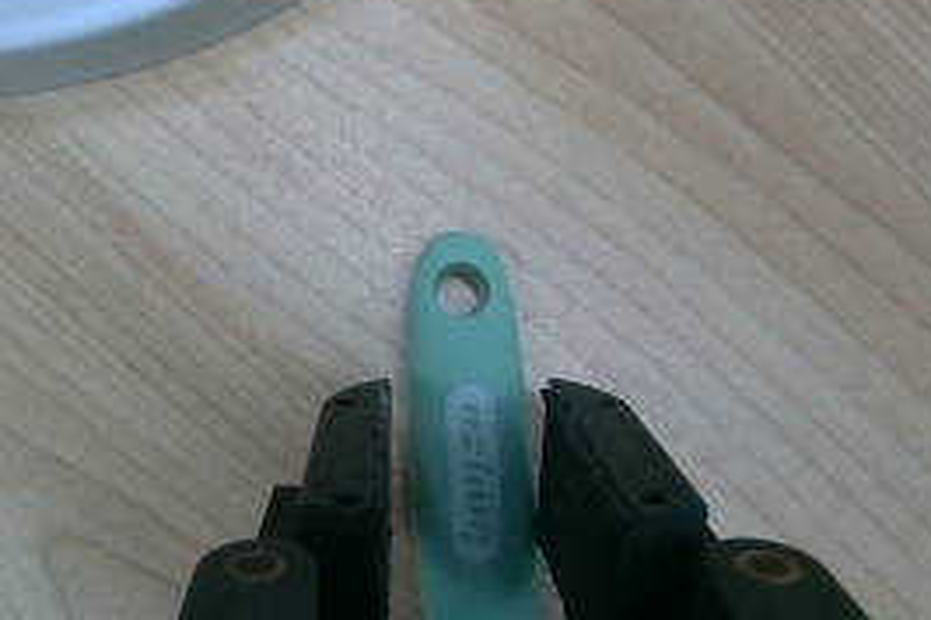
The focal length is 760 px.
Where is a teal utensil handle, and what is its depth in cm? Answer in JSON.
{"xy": [470, 450], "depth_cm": 9.2}
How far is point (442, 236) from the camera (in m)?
0.11
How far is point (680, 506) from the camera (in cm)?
7.1
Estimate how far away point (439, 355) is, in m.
0.09
